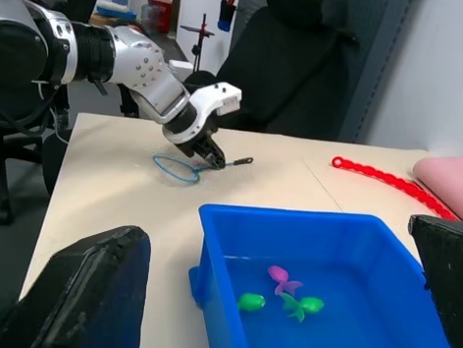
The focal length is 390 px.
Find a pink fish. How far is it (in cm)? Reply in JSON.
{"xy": [279, 275], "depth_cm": 37.2}
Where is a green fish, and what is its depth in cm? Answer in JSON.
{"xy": [309, 305], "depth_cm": 35.0}
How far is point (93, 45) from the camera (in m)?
0.392
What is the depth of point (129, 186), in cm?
49.9
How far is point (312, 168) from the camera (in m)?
0.698
